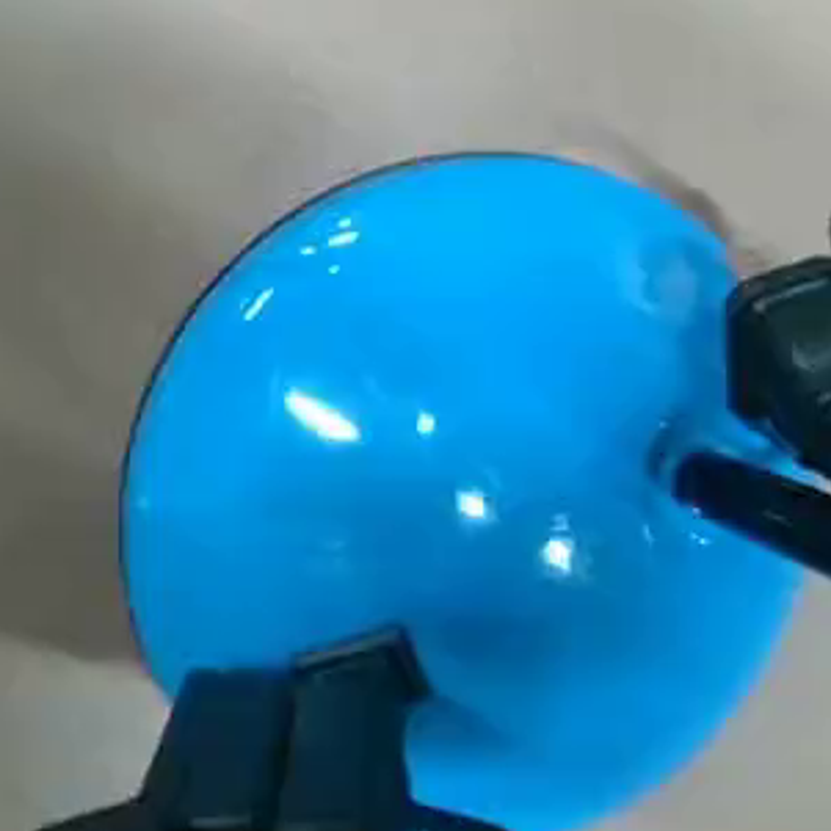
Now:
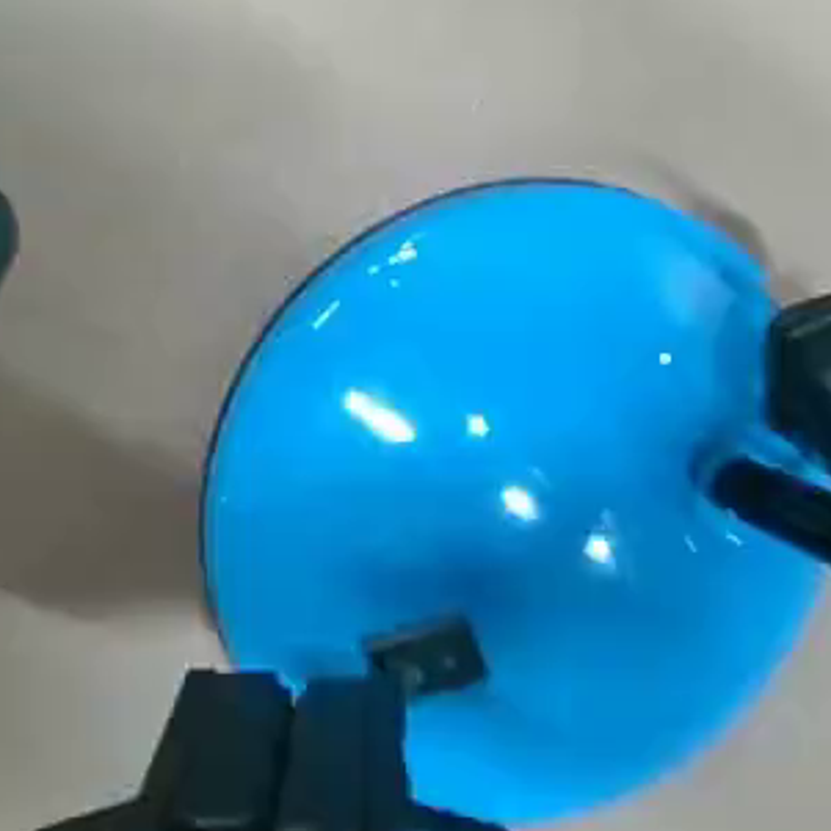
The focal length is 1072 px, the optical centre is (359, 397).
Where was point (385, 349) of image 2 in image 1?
[317, 338]
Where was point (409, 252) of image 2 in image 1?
[348, 234]
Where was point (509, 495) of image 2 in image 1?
[456, 496]
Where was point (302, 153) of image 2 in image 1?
[222, 126]
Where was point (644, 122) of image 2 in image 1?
[596, 92]
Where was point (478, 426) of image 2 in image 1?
[426, 424]
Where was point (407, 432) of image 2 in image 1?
[344, 430]
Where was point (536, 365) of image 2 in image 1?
[484, 355]
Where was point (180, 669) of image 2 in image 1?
[102, 693]
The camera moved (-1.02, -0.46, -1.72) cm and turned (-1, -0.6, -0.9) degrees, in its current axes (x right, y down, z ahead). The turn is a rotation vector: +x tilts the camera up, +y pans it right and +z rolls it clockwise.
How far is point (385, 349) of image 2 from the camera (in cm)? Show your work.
Same point in image 1: (317, 338)
Lens distortion: small
Corrected for the turn = (317, 338) rotated by (1, 0.6, 0.9) degrees = (329, 319)
Disparity in x = 329 - 385 = -56 px
Pixels from centre = 329 - 359 = -30 px
Depth = (focal length * move right - pixels from centre * move ahead) / disparity = (1072 * (-1.02) - (-30) * (-1.72)) / (-56) = (-1093.44 - 51.6) / (-56) = -1145.04 / (-56) = 20.4 cm
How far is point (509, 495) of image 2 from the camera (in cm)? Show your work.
Same point in image 1: (456, 496)
Lens distortion: small
Corrected for the turn = (456, 496) rotated by (1, 0.6, 0.9) degrees = (466, 479)
Disparity in x = 466 - 509 = -43 px
Pixels from centre = 466 - 359 = 107 px
Depth = (focal length * move right - pixels from centre * move ahead) / disparity = (1072 * (-1.02) - 107 * (-1.72)) / (-43) = (-1093.44 - (-184.04)) / (-43) = -909.4 / (-43) = 21.1 cm
